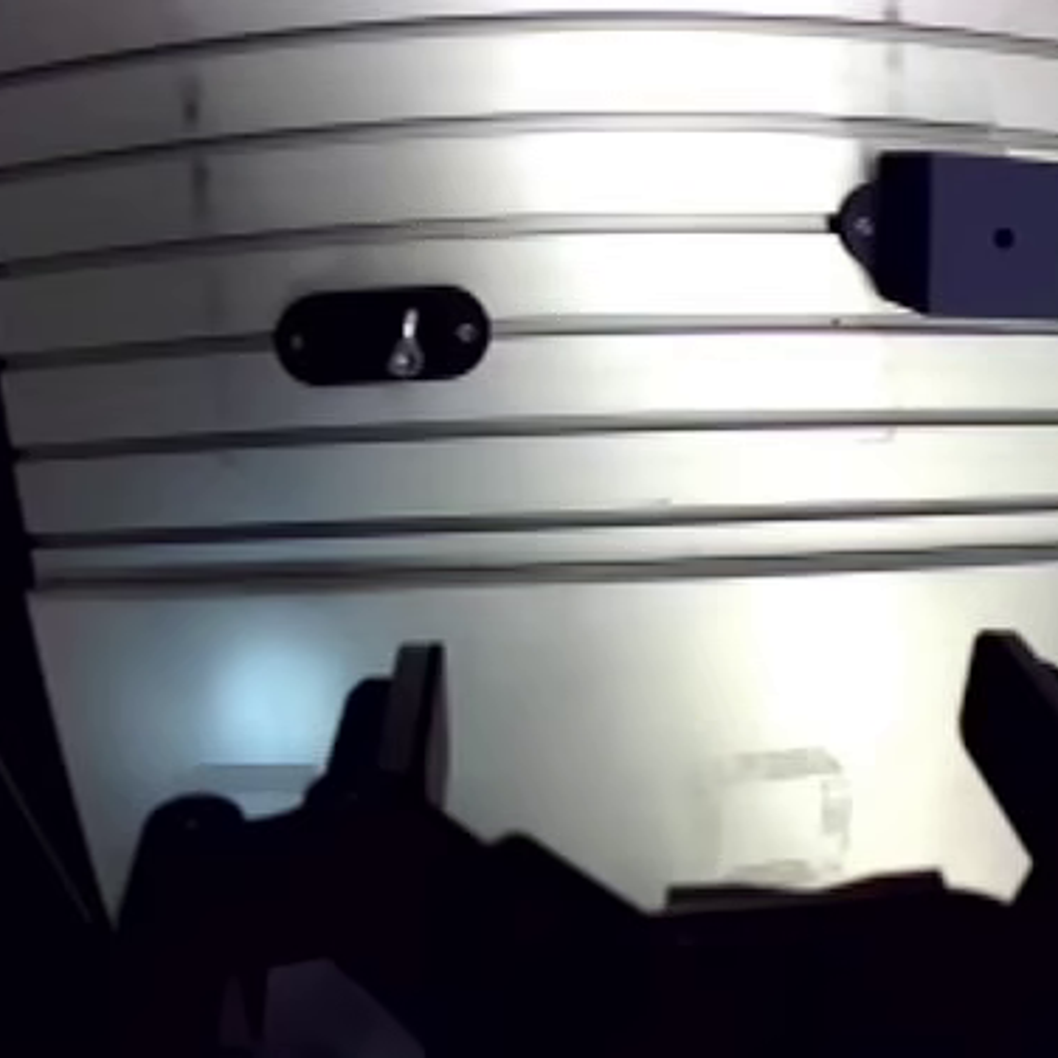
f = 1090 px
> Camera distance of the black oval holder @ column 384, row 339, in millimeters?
~505 millimeters
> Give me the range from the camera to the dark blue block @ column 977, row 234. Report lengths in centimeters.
~43.6 centimeters
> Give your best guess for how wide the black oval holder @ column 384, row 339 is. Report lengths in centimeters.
~4.5 centimeters
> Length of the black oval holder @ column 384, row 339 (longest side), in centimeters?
~10.4 centimeters
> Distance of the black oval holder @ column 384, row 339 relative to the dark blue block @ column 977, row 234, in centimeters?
~28.0 centimeters
